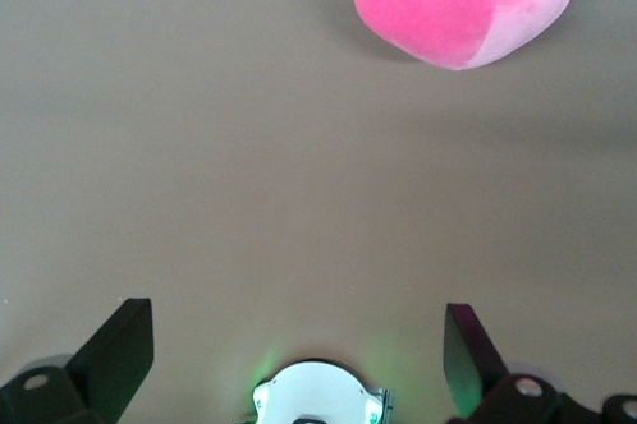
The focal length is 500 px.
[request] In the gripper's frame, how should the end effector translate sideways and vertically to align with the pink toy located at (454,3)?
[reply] It's 9.9 centimeters right and 14.8 centimeters up.
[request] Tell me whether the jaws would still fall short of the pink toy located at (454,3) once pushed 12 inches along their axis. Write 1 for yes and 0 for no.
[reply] 0
